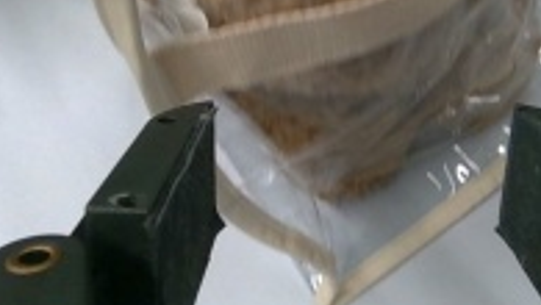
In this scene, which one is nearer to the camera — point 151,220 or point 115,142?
point 151,220

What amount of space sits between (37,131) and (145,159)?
13.39 inches

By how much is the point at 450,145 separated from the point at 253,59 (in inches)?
6.33

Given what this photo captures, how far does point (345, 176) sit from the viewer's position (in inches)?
10.81

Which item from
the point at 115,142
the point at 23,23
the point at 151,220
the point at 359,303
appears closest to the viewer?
the point at 151,220

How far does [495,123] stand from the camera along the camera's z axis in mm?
298

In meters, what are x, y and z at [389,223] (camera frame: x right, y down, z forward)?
(0.057, 0.034, 0.290)

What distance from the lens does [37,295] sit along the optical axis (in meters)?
0.063

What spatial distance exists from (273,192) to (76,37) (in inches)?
8.27

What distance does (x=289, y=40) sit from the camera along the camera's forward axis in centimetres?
16.8

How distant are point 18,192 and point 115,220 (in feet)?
1.082

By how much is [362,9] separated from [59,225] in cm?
24.8

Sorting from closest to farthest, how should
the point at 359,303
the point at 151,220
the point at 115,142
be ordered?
1. the point at 151,220
2. the point at 359,303
3. the point at 115,142

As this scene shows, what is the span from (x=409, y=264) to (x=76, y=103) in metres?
0.241

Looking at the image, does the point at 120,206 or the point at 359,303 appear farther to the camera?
the point at 359,303

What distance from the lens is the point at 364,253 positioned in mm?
286

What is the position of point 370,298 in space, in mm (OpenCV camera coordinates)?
(45, 65, 275)

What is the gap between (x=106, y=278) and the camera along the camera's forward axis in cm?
7.3

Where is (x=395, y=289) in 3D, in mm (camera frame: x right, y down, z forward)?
(56, 61, 273)

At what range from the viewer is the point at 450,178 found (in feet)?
0.952

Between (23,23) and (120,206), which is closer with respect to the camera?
(120,206)

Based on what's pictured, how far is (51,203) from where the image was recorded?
1.181 feet

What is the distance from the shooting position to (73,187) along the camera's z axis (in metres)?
0.362
